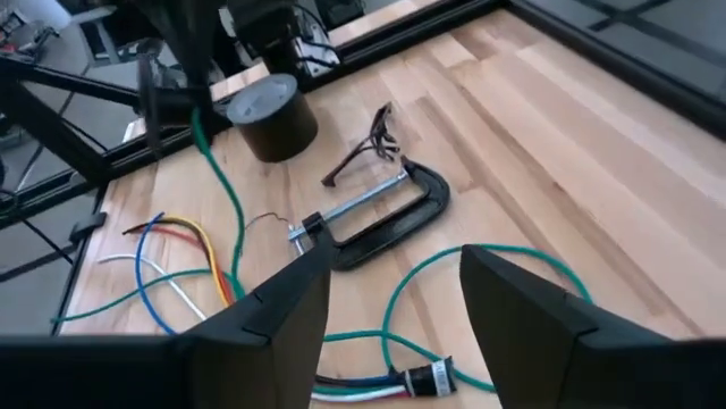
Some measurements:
Prompt: Suppose the frame gets spun around a half turn. Would the black C-clamp then be to the left or right of the black round spool?
Response: left

Prompt: In the camera view, which side of the black round spool, right or left, faces away from the gripper?
Response: left

